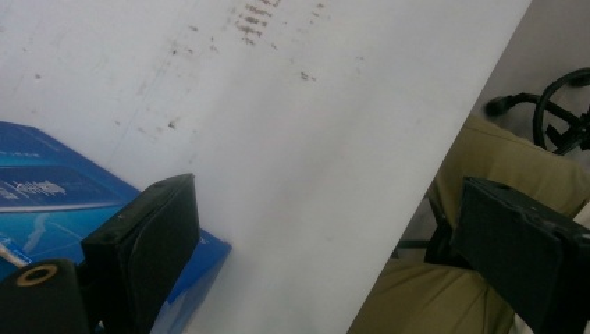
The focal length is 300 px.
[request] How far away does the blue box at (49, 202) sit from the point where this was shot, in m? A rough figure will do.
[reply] 0.20m.
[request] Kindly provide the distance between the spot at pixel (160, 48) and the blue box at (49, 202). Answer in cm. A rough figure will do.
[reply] 19cm.
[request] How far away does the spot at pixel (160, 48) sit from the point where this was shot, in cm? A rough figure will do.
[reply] 31cm.
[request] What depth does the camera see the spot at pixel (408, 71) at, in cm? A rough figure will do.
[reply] 30cm.
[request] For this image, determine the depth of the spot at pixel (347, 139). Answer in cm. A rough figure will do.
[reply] 30cm.
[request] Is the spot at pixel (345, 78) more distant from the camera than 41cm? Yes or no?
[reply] No.
